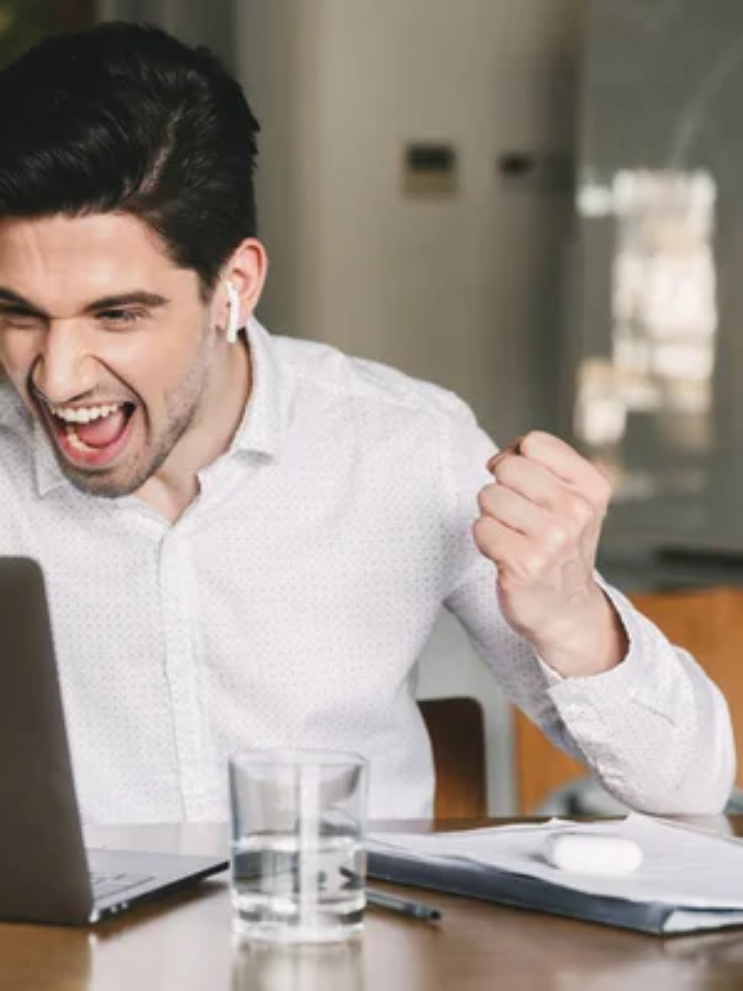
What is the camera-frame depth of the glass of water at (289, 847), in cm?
117.3
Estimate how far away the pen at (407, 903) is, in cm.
123.8
